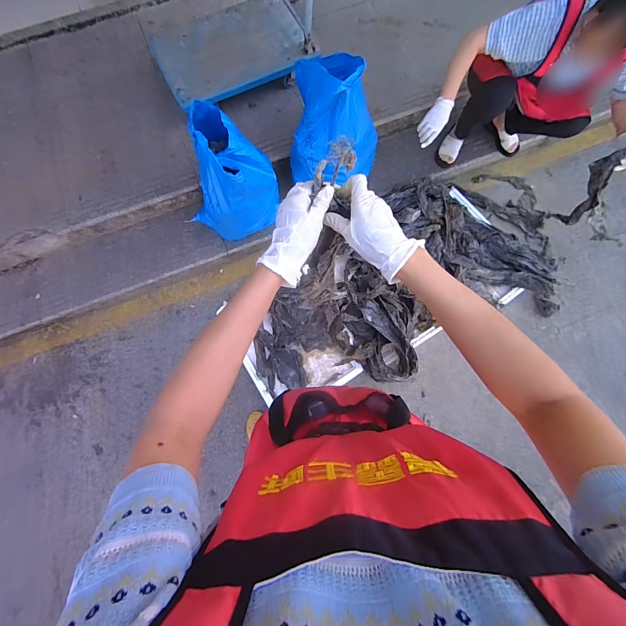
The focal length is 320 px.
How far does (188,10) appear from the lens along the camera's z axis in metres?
1.55

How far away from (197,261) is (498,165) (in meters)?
1.68

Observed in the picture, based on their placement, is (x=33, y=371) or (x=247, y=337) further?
(x=33, y=371)

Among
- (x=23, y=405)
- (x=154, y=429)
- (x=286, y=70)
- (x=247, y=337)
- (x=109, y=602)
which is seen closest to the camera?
(x=109, y=602)

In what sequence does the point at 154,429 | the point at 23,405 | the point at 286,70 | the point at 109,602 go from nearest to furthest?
1. the point at 109,602
2. the point at 154,429
3. the point at 286,70
4. the point at 23,405

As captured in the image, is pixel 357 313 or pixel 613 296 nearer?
pixel 357 313

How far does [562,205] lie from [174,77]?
6.852 ft

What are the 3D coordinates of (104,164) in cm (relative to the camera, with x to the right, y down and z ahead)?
(-98.3, -70.3, 140.8)

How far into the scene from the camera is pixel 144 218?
4.792 ft

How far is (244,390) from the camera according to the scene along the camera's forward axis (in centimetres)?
148.1

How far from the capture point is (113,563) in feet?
0.68

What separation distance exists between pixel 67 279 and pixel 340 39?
181.2cm

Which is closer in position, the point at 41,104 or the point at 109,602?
the point at 109,602

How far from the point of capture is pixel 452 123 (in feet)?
4.87

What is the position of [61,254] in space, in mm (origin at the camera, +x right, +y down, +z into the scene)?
(-1197, -283, 1436)

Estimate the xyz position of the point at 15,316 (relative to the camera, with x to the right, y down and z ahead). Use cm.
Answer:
(-134.1, 1.2, 137.1)

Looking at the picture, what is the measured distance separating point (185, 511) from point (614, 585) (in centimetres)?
26.7

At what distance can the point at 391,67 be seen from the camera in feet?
5.10

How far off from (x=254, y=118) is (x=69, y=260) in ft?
3.64

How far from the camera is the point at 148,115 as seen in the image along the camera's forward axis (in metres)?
1.46

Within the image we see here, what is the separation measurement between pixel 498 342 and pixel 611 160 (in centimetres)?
133.7

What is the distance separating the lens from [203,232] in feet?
4.88

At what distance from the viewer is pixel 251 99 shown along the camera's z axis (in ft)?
4.87
